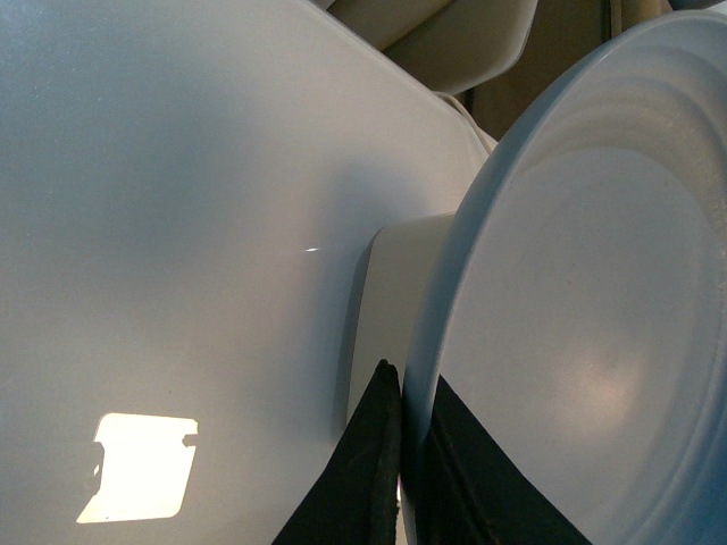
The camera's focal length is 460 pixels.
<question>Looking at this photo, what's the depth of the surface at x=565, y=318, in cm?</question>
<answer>13.2 cm</answer>
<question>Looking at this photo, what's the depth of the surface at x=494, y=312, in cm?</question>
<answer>11.8 cm</answer>
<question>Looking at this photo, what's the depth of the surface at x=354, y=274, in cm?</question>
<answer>47.8 cm</answer>
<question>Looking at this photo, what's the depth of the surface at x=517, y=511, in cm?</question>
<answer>6.3 cm</answer>
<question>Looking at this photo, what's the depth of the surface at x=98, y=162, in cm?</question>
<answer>33.5 cm</answer>
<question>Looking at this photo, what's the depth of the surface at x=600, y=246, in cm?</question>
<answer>13.8 cm</answer>
